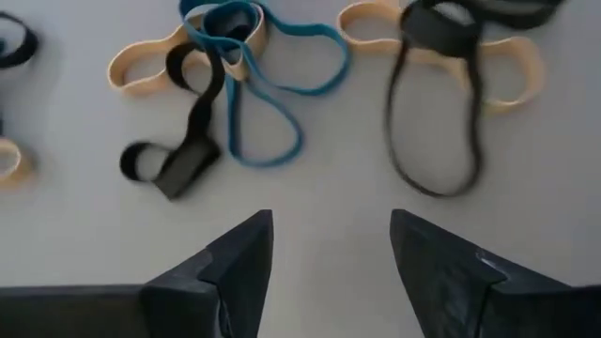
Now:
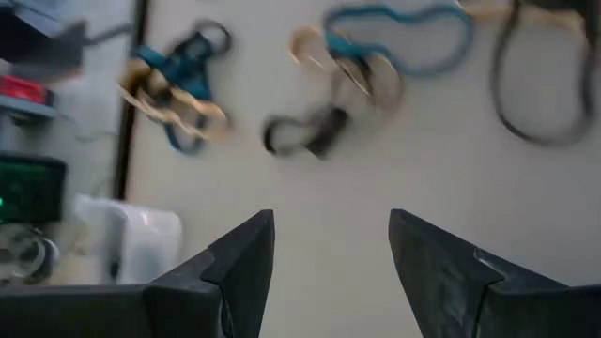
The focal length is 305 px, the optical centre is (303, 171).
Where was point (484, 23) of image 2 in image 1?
[365, 56]
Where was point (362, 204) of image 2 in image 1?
hidden
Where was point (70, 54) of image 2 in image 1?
out of view
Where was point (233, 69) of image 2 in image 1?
[41, 84]
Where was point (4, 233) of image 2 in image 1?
out of view
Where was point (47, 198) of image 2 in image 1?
out of view
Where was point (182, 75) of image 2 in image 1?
out of view
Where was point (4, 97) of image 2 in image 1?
out of view
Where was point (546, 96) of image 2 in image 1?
[435, 141]
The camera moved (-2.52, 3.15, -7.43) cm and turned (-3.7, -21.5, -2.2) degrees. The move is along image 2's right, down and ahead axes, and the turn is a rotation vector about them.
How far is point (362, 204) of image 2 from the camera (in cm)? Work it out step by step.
Match in image 1: hidden, so can't triangulate
Depth by eye ≈ 30.6 cm
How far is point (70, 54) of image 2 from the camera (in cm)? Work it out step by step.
Match in image 1: out of view, so can't triangulate
Depth by eye ≈ 245.0 cm
